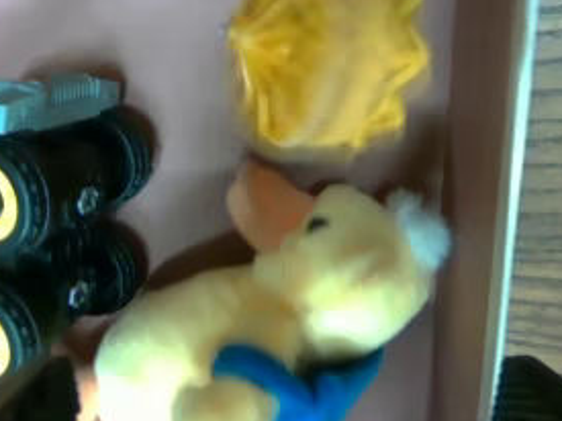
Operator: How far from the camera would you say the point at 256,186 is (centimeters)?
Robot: Depth: 21.3 cm.
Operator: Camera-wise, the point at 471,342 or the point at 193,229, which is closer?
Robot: The point at 471,342 is closest.
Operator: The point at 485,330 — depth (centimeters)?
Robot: It's about 15.4 cm away.
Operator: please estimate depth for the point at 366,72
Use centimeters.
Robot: Around 18.3 cm.
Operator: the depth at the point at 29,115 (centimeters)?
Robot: 17.9 cm.
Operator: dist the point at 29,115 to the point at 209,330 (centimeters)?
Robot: That's roughly 7.8 cm.
